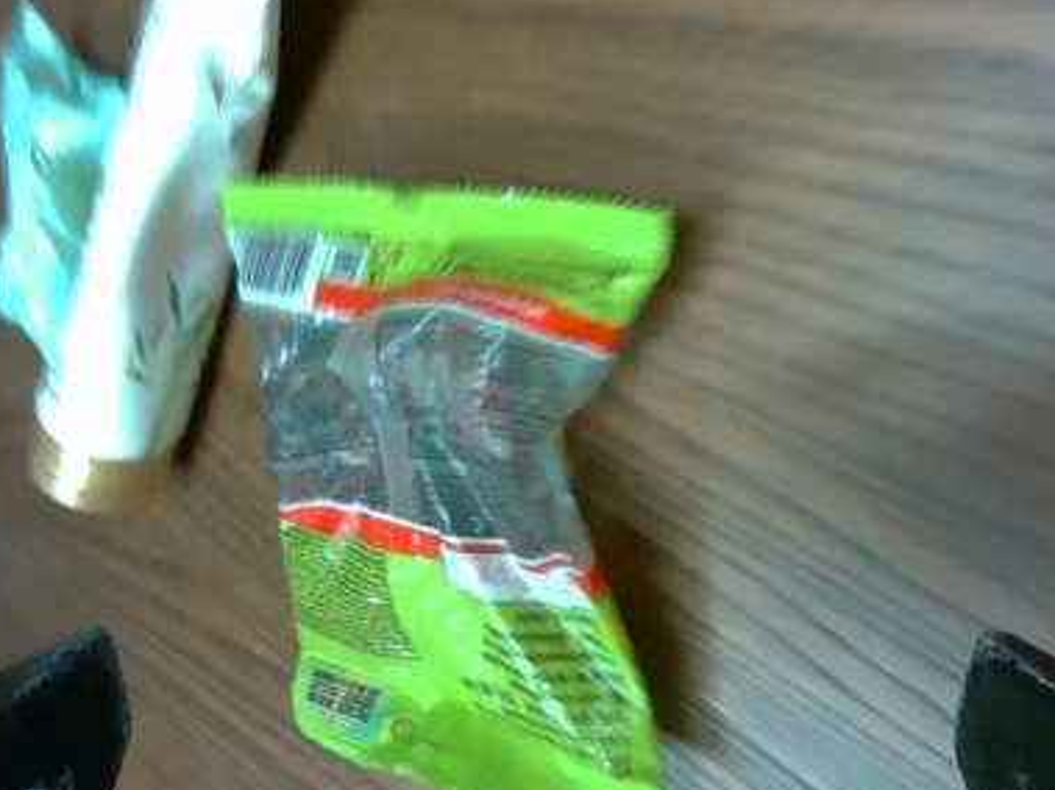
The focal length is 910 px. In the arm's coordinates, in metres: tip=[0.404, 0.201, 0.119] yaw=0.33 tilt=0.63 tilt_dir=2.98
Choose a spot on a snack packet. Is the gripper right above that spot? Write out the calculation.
Snack packet: at (443, 299)
Going straight down, the gripper lands at: (854, 437)
Error right in the image ≈ -0.084 m
Error up in the image ≈ 0.030 m
Image right, in the arm's axes = (cos(yaw), sin(yaw)) = (cos(0.33), sin(0.33)) = (0.946, 0.324)
Image up, in the arm's axes = (-sin(yaw), cos(yaw)) = (-0.324, 0.946)
Move = error right × image right + error up × image up = -0.084 × (0.946, 0.324) + 0.030 × (-0.324, 0.946) = (-0.089, 0.001) m
New position = tip + move = (0.404, 0.201) + (-0.089, 0.001) = (0.315, 0.202) m
Distance to move = √((-0.089)² + 0.001²) = 0.089 m
Lined up (within 0.02 m)? 0.089 ≥ 0.02, so no
